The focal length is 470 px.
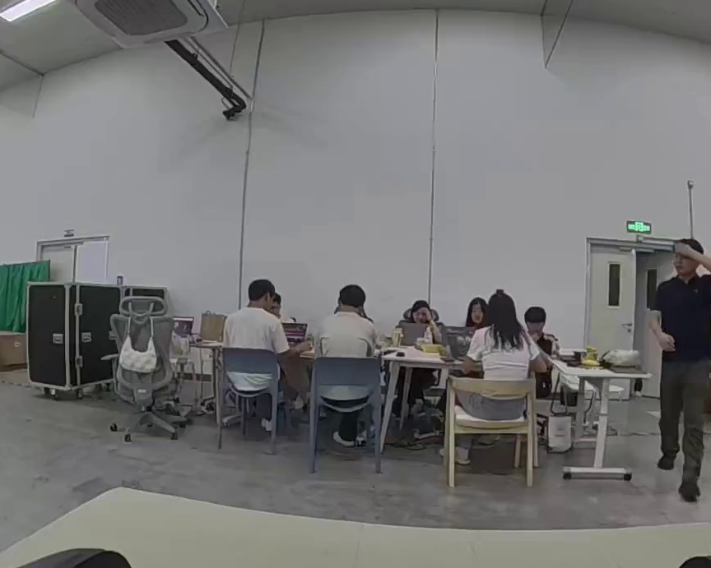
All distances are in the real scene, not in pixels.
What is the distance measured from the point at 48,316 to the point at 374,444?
12.684 feet

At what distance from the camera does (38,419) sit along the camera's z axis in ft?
12.324

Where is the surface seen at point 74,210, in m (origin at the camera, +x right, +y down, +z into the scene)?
(-4.729, -1.314, 7.012)

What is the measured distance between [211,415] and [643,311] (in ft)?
18.751

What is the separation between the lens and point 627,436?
12.417 ft

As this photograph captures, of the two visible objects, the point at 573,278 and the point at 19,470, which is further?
the point at 573,278

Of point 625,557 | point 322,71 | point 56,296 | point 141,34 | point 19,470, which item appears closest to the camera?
point 625,557

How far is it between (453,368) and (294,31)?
229.72 inches

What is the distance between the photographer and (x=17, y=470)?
2.516 meters

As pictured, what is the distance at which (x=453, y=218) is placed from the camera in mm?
5946

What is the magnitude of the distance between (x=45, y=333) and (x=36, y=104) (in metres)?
5.534

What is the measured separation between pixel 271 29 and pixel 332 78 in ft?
4.674

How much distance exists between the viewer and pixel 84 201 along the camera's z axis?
698.1 centimetres

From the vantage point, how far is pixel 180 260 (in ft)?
21.624

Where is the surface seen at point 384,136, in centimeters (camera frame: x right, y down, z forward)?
(36.5, -200.2, 616.8)

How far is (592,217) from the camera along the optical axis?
5.635 m

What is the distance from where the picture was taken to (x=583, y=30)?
576.8cm

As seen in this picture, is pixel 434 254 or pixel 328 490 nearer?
pixel 328 490

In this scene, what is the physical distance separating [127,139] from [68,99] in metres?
1.874

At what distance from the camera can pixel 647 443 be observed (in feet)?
11.687

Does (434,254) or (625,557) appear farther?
(434,254)

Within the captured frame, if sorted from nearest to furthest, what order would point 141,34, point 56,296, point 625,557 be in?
point 625,557
point 141,34
point 56,296

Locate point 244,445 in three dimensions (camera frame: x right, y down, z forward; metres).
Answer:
(-0.908, 1.270, 3.547)
